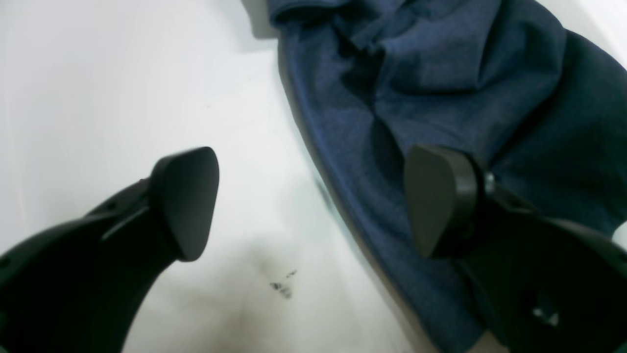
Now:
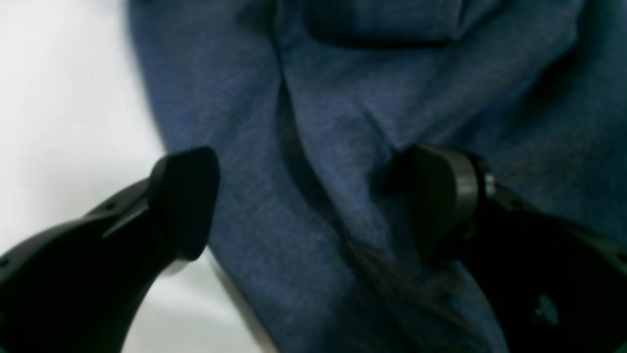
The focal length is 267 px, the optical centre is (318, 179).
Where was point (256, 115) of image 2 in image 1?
[315, 121]
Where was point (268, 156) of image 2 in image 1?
[317, 140]
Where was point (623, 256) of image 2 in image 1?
on the gripper
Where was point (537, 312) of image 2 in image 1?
on the gripper
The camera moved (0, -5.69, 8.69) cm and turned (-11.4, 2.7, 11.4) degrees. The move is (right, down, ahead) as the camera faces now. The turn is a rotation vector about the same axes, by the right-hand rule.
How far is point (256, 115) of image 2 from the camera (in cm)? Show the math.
Same point in image 1: (315, 121)
Lens distortion: small
Corrected for the turn = (315, 121) rotated by (11.4, -2.7, -11.4) degrees = (284, 65)
Shift in y = 65 − 115 = -50 px
Pixels from centre = 65 − 179 = -114 px
Depth = (focal length × move down − pixels from centre × move ahead) ÷ shift = (267 × (-5.69) − (-114) × 8.69) ÷ (-50) = (-1519.23 − (-990.66)) ÷ (-50) = -528.57 ÷ (-50) = 10.6 cm
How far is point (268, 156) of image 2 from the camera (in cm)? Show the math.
Same point in image 1: (317, 140)
Lens distortion: small
Corrected for the turn = (317, 140) rotated by (11.4, -2.7, -11.4) degrees = (291, 86)
Shift in y = 86 − 156 = -70 px
Pixels from centre = 86 − 179 = -93 px
Depth = (focal length × move down − pixels from centre × move ahead) ÷ shift = (267 × (-5.69) − (-93) × 8.69) ÷ (-70) = (-1519.23 − (-808.17)) ÷ (-70) = -711.06 ÷ (-70) = 10.2 cm
